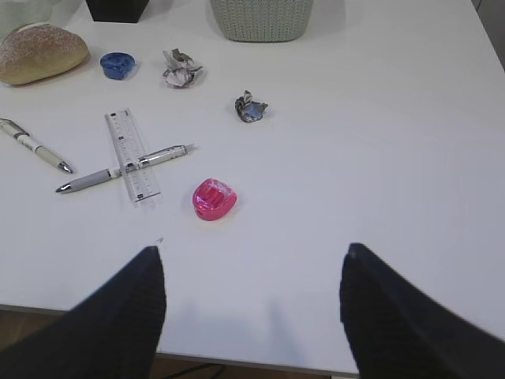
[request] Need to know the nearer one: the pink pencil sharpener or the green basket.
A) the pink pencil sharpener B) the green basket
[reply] A) the pink pencil sharpener
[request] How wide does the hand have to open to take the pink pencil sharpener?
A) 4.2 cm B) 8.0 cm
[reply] A) 4.2 cm
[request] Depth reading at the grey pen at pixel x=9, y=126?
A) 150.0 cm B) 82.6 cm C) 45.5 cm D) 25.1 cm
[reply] C) 45.5 cm
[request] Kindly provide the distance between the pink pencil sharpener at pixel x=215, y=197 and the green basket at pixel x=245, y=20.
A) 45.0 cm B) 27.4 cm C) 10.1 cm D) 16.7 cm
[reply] B) 27.4 cm
